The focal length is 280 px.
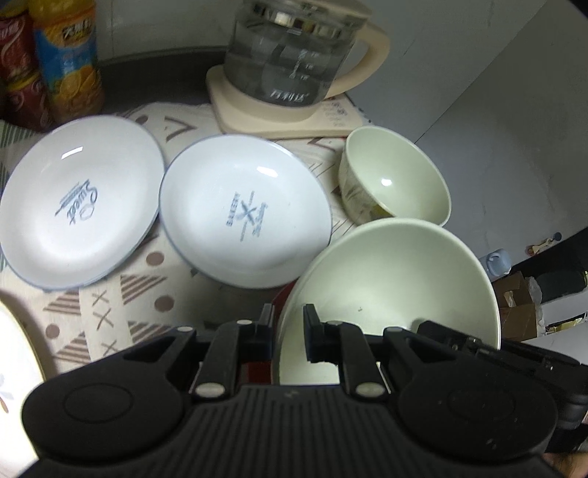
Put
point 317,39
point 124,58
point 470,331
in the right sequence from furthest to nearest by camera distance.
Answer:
point 124,58
point 317,39
point 470,331

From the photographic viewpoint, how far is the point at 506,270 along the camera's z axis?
0.543m

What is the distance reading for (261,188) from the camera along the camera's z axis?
297 mm

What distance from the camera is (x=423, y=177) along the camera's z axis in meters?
0.329

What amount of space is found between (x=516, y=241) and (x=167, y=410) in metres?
0.988

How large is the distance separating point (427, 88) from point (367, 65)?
46.7 centimetres

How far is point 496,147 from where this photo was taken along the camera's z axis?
2.140 feet

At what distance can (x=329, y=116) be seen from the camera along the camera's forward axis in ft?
1.207

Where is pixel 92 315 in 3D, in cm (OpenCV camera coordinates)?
(-17.7, 6.3, 19.2)

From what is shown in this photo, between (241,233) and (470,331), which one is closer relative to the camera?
(470,331)

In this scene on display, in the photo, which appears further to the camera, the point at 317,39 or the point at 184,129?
the point at 184,129

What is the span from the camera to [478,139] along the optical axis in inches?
27.65

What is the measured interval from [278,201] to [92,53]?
298 millimetres

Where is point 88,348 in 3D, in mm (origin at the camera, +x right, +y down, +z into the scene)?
(-178, 91, 180)

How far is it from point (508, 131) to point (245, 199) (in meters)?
0.849

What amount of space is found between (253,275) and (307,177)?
0.126m

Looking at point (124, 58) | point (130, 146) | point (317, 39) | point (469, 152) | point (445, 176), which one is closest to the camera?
point (317, 39)

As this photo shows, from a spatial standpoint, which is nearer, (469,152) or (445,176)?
(469,152)

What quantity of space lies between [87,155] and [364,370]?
1.077 ft

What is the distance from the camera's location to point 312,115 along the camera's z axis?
35.4 centimetres

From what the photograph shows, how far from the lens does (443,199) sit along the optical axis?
0.994 feet

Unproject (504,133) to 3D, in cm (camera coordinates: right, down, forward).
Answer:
(67.6, -34.9, 60.8)

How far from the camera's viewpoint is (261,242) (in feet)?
0.908
